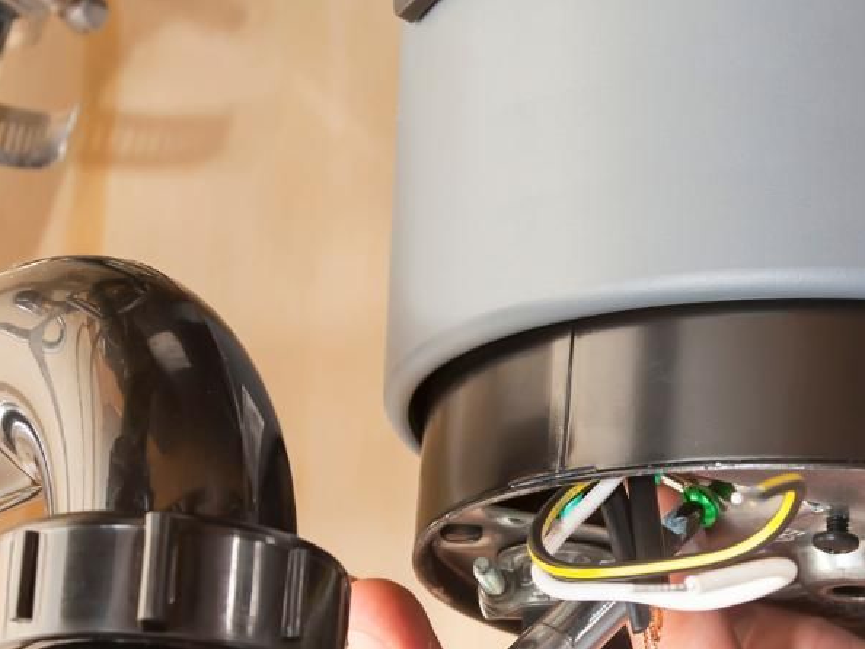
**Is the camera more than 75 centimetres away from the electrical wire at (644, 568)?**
no

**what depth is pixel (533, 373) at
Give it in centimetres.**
46.1 centimetres, roughly.

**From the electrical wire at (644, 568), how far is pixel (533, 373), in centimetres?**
They're about 3.8 centimetres apart.

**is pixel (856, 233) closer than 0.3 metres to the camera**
no

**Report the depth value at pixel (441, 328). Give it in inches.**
18.5 inches, roughly.

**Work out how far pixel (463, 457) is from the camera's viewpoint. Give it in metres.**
Somewhere near 0.476 metres.

